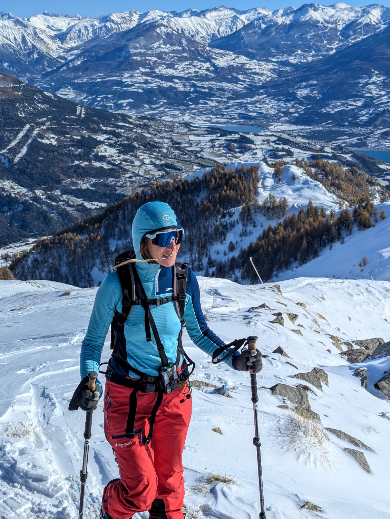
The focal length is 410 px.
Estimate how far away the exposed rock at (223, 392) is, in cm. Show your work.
Edge pixels: (223, 384), (230, 398)
Physical size ≈ 32.0 cm
Size in the image = √((230 - 223)² + (398 - 384)²) = 16 px
Depth = focal length · physical size / size in the image = 410 · 32.0 / 16 = 820.0 cm
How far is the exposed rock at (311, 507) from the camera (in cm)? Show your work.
Edge pixels: (301, 505), (322, 510)
Physical size ≈ 27.8 cm
Size in the image = √((322 - 301)² + (510 - 505)²) = 22 px
Depth = focal length · physical size / size in the image = 410 · 27.8 / 22 = 518.1 cm
